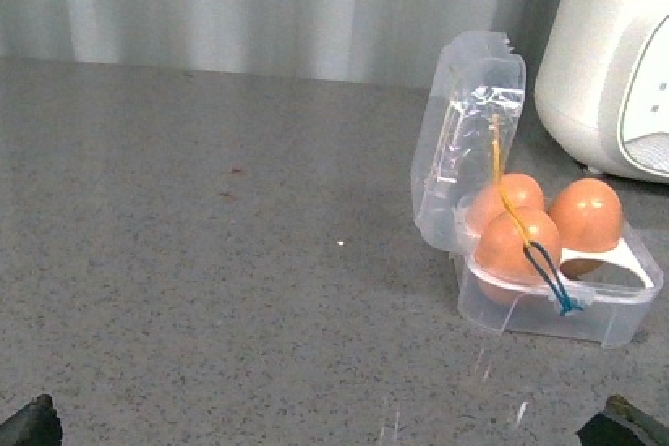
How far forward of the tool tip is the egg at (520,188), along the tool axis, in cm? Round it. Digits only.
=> 26
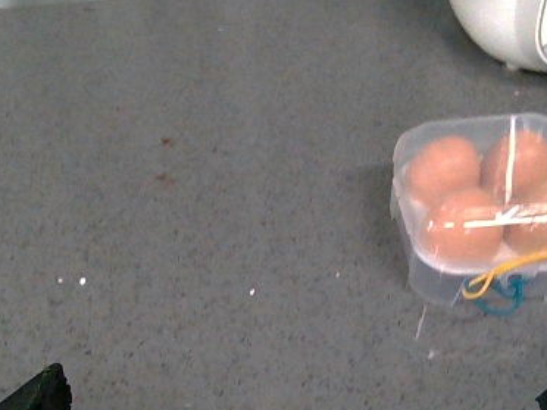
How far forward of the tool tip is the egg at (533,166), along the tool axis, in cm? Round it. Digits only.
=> 23
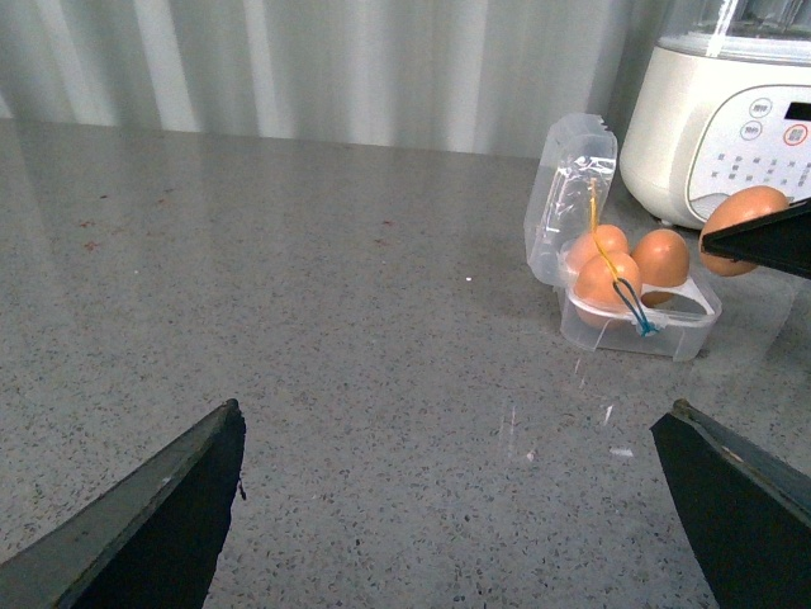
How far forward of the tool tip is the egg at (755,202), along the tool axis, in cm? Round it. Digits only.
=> 18
